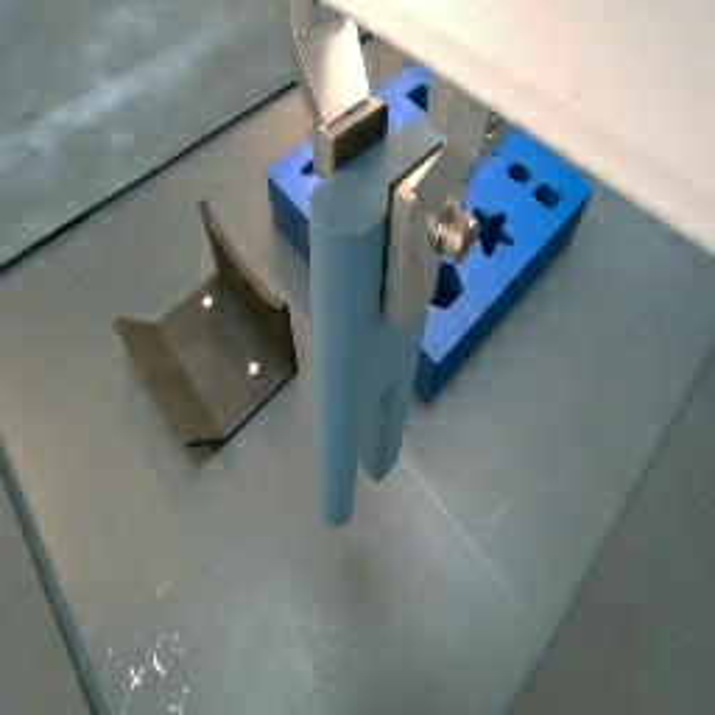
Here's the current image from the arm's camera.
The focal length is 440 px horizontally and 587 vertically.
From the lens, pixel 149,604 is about thirty-one centimetres away.
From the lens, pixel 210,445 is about thirty-seven centimetres away.
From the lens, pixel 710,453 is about thirty-three centimetres away.
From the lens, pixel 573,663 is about twenty-eight centimetres away.
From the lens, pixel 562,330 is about forty-one centimetres away.
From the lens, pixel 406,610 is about thirty-one centimetres away.
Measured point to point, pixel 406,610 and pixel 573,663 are eleven centimetres apart.
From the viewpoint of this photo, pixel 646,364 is forty centimetres away.
